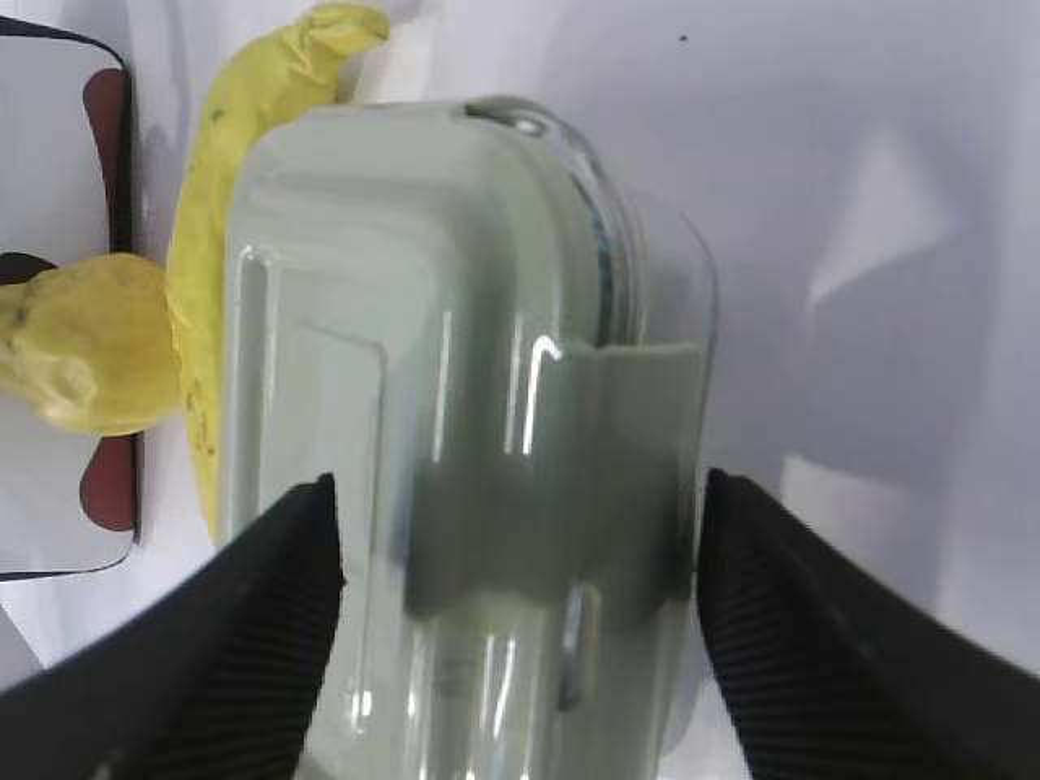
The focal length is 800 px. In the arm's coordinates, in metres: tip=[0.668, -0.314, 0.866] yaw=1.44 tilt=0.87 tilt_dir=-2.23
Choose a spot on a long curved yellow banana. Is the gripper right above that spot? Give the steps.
Long curved yellow banana: pixel (280, 77)
Going straight down, the gripper lands at: (516, 527)
Error right in the picture ≈ -0.120 m
Error up in the picture ≈ 0.101 m
Picture right, in the arm's axes = (cos(yaw), sin(yaw)) = (cos(1.44), sin(1.44)) = (0.130, 0.991)
Picture up, in the arm's axes = (-sin(yaw), cos(yaw)) = (-0.991, 0.130)
Move = error right × picture right + error up × picture up = -0.120 × (0.130, 0.991) + 0.101 × (-0.991, 0.130) = (-0.116, -0.106) m
Goal = tip + move = (0.668, -0.314) + (-0.116, -0.106) = (0.552, -0.420) m
Length of the move = √((-0.116)² + (-0.106)²) = 0.157 m
Lined up (within 0.02 m)? 0.157 ≥ 0.02, so no
